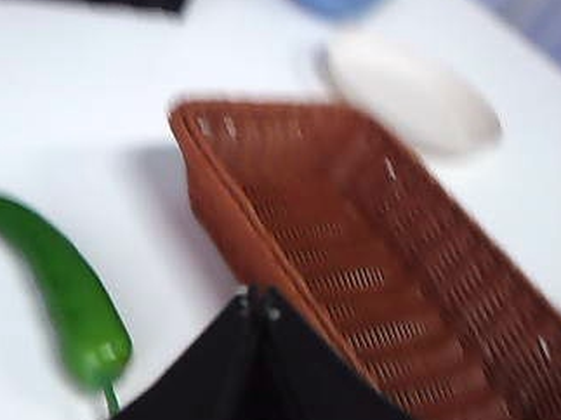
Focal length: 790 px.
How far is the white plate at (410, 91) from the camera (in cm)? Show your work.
Actual size ≈ 19.2 cm
Edge pixels: (331, 38), (488, 147)
Apparent size = √((488 − 331)² + (147 − 38)²) = 191 px
Depth = focal length × actual size ÷ apparent size = 790 × 19.2 ÷ 191 = 79.4 cm
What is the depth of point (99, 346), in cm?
36.6
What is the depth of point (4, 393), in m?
0.365
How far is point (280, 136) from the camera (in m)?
0.545
